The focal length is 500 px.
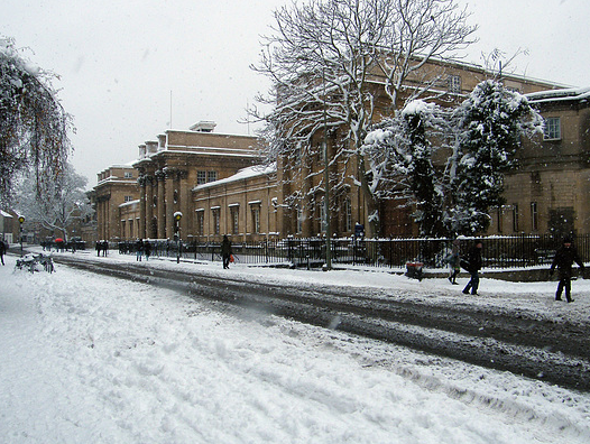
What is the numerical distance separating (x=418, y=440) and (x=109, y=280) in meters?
16.9

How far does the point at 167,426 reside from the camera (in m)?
4.70

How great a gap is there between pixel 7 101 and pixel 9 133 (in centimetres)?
71

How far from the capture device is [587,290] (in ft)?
52.6

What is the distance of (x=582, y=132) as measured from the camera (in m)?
24.9

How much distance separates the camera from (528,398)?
17.4ft

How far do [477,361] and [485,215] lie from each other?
1641cm

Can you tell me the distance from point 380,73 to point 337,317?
2581 cm

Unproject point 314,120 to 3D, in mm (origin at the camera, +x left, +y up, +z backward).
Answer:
(-1235, 6418, -31727)

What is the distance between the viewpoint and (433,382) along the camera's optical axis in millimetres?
5807

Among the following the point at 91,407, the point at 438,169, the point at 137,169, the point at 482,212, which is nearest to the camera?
the point at 91,407

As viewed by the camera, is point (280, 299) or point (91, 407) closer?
point (91, 407)

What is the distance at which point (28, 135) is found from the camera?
11.0 metres

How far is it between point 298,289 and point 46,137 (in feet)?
28.9

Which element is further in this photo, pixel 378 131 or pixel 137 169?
pixel 137 169

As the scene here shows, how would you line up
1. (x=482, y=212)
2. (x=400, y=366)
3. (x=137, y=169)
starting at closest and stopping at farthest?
(x=400, y=366), (x=482, y=212), (x=137, y=169)

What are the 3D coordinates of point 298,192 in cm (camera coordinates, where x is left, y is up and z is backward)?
(-26, 198, -3343)

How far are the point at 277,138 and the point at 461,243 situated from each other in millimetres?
11957

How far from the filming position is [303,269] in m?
26.4

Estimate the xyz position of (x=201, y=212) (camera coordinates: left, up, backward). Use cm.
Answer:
(1082, 110, -5756)

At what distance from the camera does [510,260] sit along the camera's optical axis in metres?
20.1

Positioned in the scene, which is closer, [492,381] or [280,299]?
[492,381]

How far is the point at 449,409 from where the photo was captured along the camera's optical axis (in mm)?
4933
